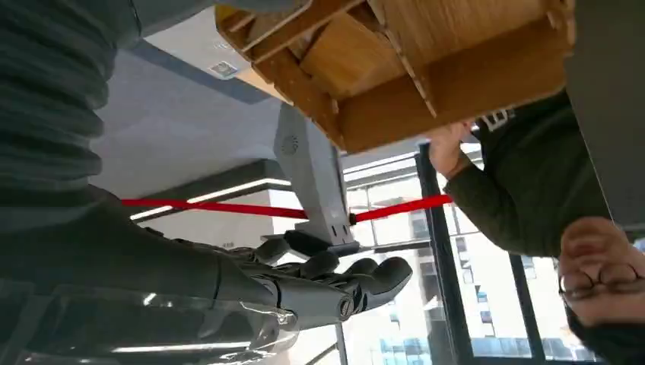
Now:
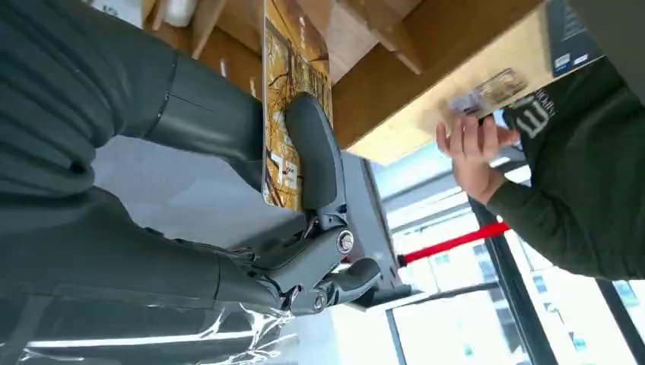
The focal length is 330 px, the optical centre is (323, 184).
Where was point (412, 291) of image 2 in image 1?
[359, 249]
